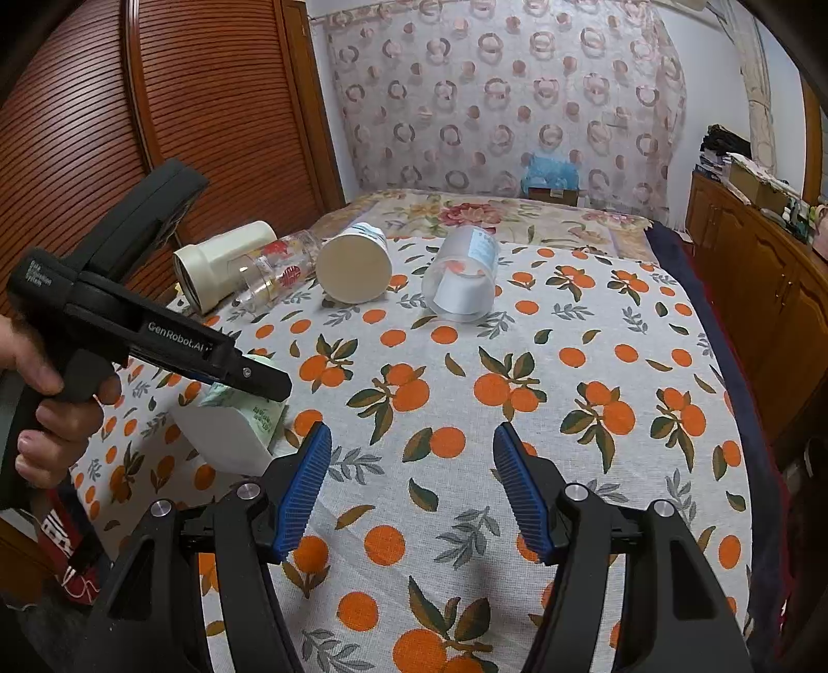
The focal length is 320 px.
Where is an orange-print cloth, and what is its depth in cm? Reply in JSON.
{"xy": [412, 569], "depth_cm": 12.9}
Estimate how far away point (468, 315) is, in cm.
25.3
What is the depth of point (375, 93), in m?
1.659
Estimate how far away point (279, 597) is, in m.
0.118
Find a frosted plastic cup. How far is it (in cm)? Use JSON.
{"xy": [458, 283], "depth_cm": 24.6}
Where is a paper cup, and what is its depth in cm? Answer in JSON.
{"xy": [355, 262], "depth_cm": 28.1}
